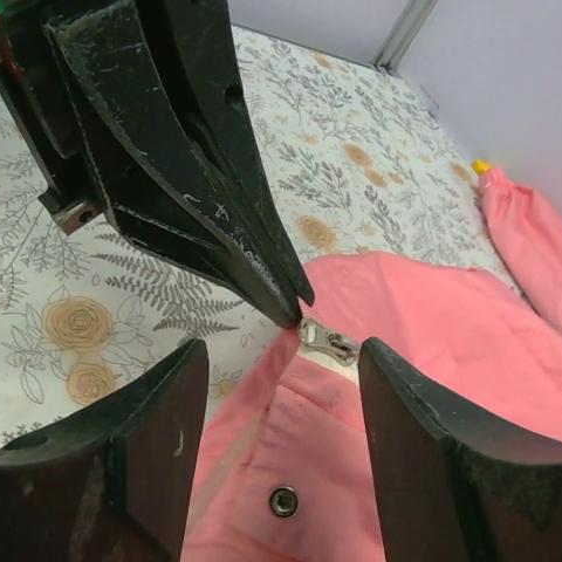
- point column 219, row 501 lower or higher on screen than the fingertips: lower
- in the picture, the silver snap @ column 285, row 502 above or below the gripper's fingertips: below
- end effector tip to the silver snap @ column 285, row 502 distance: 2.3 in
